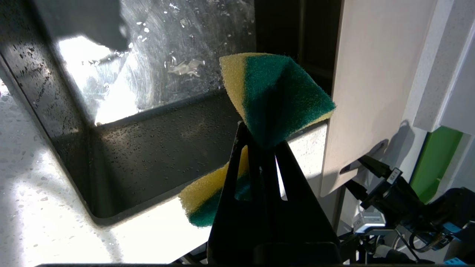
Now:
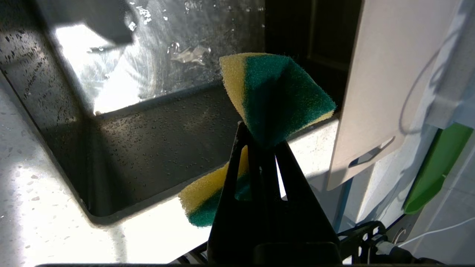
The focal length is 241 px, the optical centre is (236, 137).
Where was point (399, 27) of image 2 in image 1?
[378, 38]
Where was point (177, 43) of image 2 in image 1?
[173, 57]
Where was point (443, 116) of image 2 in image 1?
[429, 120]
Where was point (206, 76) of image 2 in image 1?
[201, 87]
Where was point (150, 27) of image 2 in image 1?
[147, 42]
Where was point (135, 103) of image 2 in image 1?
[134, 113]
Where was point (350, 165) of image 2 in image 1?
[342, 171]
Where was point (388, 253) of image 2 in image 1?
[384, 256]
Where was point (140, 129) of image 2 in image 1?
[139, 138]
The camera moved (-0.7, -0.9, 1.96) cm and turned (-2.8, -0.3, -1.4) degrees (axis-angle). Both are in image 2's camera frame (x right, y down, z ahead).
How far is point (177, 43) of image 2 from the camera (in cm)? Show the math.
Match in image 1: (173, 57)
Lens distortion: small
Without the rotation = (173, 57) rotated by (2.8, 0.3, 1.4) degrees = (175, 42)
Parallax in x = 175 - 177 = -2 px, too small to triangulate
Estimated depth ≈ 40.2 cm
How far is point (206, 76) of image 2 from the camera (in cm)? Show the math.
Match in image 1: (201, 87)
Lens distortion: small
Without the rotation = (201, 87) rotated by (2.8, 0.3, 1.4) degrees = (203, 74)
Parallax in x = 203 - 206 = -3 px, too small to triangulate
Estimated depth ≈ 45.6 cm
